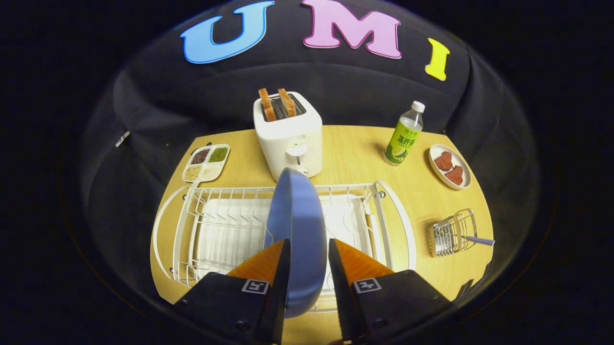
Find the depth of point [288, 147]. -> 25.7 centimeters
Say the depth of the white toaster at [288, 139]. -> 24.4 centimeters
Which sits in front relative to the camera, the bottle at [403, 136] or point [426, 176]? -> the bottle at [403, 136]
